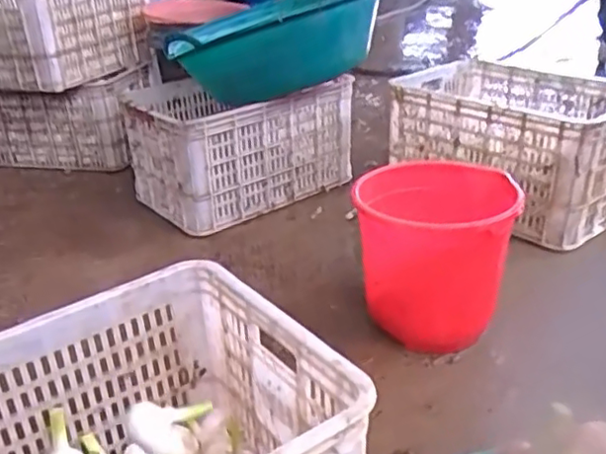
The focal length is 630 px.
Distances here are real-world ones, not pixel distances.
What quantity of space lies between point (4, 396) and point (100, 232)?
1.119m

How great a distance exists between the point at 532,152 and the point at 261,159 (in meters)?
0.631

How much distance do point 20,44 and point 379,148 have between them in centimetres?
119.9

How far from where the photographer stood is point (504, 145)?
1435 mm

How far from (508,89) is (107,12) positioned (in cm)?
126.3

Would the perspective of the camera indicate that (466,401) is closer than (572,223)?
Yes

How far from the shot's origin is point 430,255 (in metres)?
1.032

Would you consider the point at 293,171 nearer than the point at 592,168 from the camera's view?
No

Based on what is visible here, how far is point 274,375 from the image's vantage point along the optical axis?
2.494 feet

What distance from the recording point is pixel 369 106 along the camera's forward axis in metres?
2.875

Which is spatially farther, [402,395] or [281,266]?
[281,266]

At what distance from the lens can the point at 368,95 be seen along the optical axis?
2866mm

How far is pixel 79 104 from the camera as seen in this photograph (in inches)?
75.64

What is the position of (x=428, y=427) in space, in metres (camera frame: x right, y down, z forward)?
(0.190, 0.305, 0.968)

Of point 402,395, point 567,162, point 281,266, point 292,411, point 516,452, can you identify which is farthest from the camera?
point 281,266

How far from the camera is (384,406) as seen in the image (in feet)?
3.262

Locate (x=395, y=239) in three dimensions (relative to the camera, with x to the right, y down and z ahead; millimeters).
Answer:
(150, 20, 1033)

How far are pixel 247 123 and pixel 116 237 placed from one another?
0.558m

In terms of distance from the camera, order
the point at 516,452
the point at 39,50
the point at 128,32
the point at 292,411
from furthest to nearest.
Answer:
1. the point at 128,32
2. the point at 39,50
3. the point at 292,411
4. the point at 516,452

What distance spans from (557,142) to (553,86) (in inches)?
15.80

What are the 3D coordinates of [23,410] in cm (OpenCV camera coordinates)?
(-33.9, 22.3, 75.3)

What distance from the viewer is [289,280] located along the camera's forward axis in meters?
1.556

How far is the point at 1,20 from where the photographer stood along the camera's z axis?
5.762ft
